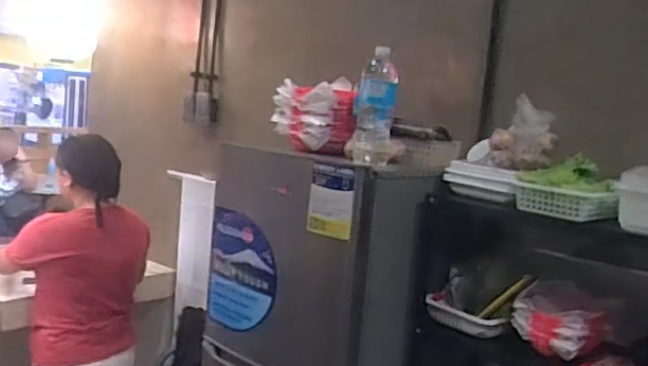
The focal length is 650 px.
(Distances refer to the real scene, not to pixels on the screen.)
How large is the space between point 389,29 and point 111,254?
3.628 ft

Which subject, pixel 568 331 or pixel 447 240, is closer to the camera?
pixel 568 331

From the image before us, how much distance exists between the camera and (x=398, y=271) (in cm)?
147.7

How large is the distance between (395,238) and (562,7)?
669 mm

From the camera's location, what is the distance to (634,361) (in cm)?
123.3

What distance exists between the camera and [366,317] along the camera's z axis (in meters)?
1.41

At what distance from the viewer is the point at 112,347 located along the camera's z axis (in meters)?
2.15

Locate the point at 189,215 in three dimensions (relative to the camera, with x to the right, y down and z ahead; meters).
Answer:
(-0.530, 0.129, 2.547)

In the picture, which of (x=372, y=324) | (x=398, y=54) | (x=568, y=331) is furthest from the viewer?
(x=398, y=54)

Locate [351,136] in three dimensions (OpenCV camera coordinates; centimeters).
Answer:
(6.4, -11.1, 154.4)

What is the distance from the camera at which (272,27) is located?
7.097 feet

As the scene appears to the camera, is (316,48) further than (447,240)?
Yes

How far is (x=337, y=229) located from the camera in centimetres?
135.7

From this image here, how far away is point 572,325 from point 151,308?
5.668 ft

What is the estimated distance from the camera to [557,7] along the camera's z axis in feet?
5.06

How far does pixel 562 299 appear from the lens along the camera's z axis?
5.313 ft

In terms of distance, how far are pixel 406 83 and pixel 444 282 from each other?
643 millimetres

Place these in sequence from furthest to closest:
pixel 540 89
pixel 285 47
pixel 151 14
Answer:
pixel 151 14 → pixel 285 47 → pixel 540 89

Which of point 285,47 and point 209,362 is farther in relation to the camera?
point 285,47

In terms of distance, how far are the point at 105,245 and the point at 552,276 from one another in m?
1.32

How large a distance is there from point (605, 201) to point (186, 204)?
5.594ft

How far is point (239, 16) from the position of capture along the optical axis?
7.559 feet

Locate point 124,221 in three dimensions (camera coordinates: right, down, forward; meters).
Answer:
(-0.642, 0.123, 2.086)
